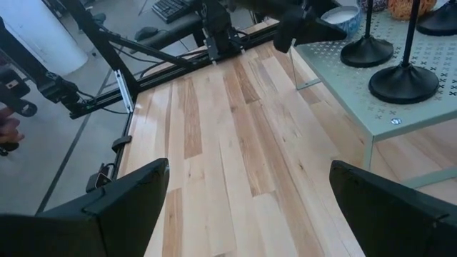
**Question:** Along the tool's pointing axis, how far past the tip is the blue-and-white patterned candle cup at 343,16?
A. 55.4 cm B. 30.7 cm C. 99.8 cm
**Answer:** B.

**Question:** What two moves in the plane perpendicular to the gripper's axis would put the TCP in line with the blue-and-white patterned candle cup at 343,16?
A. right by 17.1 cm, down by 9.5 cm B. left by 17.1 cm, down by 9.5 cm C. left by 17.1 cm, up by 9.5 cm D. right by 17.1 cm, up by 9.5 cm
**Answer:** D.

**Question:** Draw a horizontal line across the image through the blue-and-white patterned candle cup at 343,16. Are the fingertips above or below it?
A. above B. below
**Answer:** B.

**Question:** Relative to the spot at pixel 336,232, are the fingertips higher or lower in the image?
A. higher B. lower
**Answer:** A.

